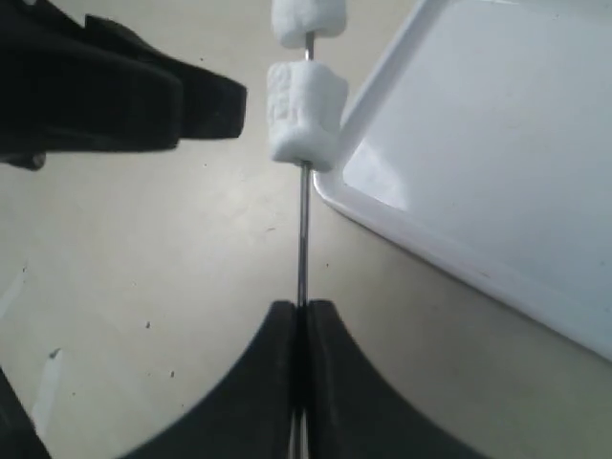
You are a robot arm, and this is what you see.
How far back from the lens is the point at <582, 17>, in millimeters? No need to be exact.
About 284 mm
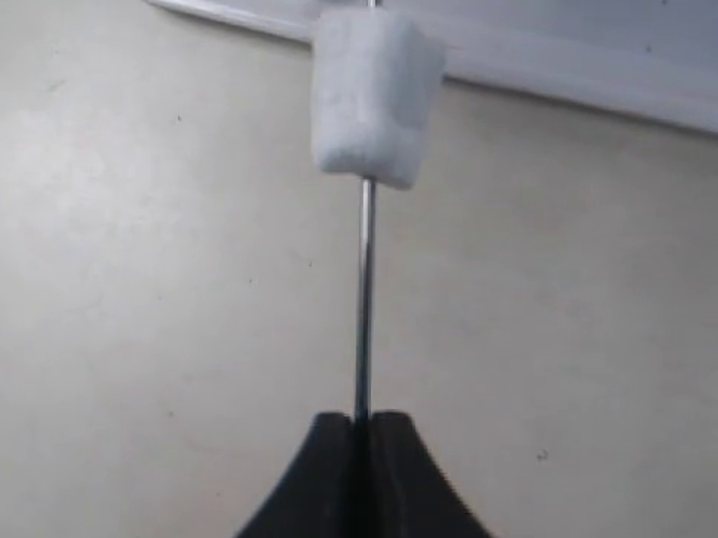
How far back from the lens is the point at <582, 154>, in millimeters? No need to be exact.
About 208 mm
